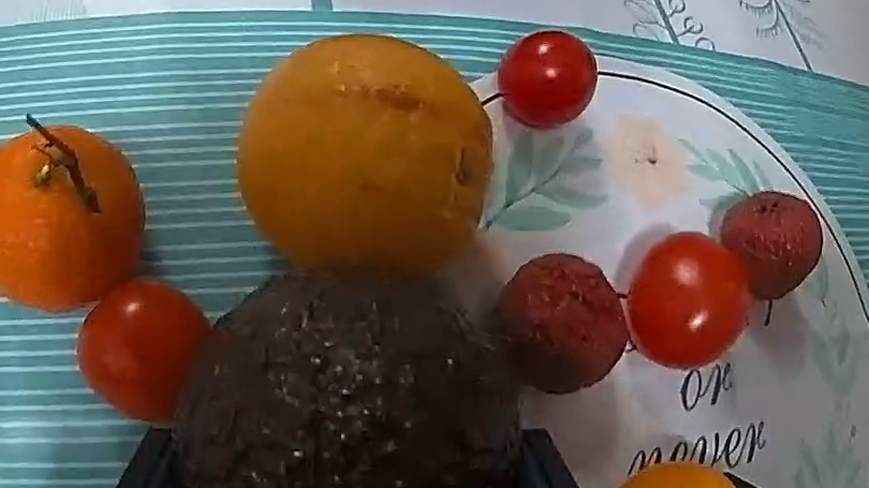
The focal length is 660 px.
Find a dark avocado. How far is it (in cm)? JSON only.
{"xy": [343, 419], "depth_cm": 9.0}
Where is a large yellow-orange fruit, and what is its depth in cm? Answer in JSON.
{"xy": [362, 138], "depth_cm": 11.5}
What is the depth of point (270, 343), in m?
0.097
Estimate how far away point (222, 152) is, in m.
0.164
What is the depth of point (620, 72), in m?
0.195
